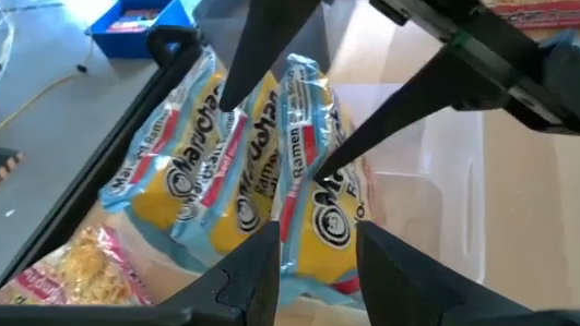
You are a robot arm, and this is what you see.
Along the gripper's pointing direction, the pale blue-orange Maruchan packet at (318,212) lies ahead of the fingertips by 1.9 in.
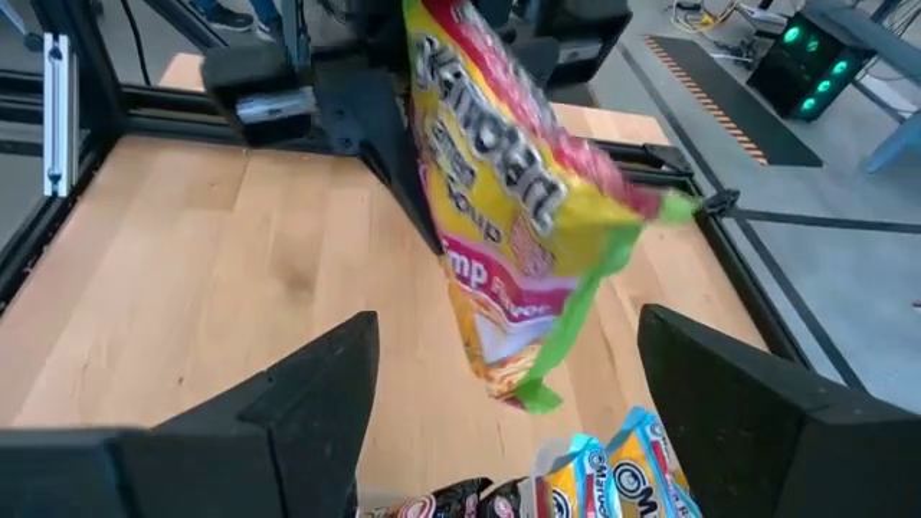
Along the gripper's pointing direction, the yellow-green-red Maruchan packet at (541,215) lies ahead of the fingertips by 1.0 in.
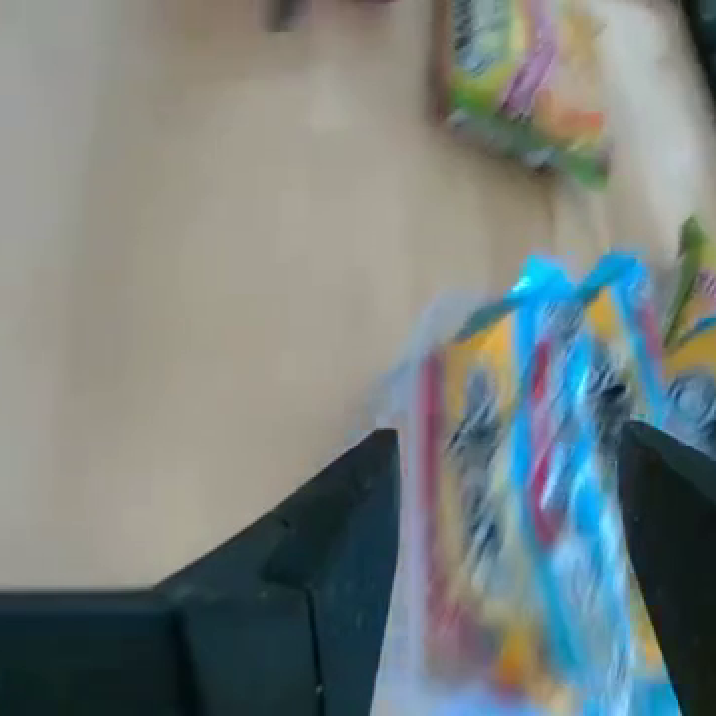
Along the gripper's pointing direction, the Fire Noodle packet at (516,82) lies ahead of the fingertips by 11.1 in.
